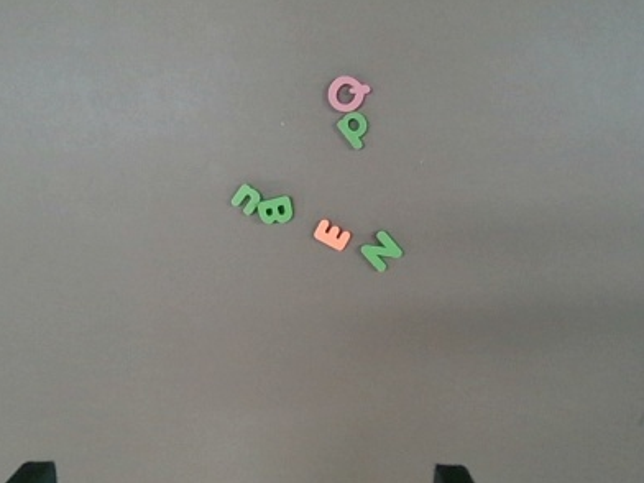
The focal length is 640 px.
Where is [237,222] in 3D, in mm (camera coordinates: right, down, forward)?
(-84, -18, 624)

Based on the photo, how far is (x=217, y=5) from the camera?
1.952ft

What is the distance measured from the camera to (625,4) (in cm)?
60.1

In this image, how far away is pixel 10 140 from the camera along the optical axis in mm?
609

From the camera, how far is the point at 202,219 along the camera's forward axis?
2.043 feet

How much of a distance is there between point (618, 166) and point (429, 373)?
0.882 feet

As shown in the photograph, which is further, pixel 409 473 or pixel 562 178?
pixel 409 473

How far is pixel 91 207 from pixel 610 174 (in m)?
0.503

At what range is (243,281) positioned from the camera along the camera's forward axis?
0.632 m

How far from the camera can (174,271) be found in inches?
24.79

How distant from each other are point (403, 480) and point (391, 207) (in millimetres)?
285

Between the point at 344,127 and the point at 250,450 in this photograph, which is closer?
the point at 344,127

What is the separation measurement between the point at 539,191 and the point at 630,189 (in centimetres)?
8.6

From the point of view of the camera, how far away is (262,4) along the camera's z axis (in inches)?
23.44

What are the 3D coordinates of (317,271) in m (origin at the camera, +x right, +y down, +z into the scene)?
(-0.005, 0.030, 0.632)

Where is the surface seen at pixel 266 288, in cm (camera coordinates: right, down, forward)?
(-5.6, 4.7, 63.3)

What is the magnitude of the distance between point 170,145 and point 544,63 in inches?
14.21

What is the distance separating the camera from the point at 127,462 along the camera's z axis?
657mm

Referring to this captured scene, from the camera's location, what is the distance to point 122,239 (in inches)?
24.58

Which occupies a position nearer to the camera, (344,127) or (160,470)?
(344,127)

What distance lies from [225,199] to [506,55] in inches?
11.68
